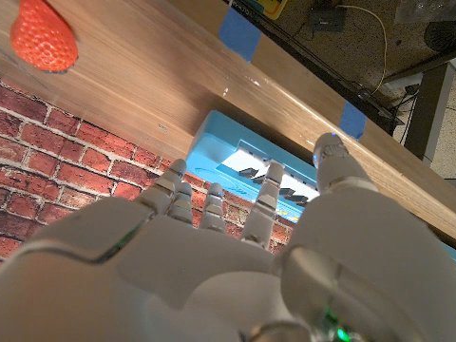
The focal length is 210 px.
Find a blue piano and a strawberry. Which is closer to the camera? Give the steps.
Blue piano: at (240, 151), depth ≈ 18.5 cm
Strawberry: at (44, 38), depth ≈ 15.0 cm
Depths: 15.0 < 18.5
Answer: strawberry
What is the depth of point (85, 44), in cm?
18.6
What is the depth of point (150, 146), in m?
0.66
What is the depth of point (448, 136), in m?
1.41
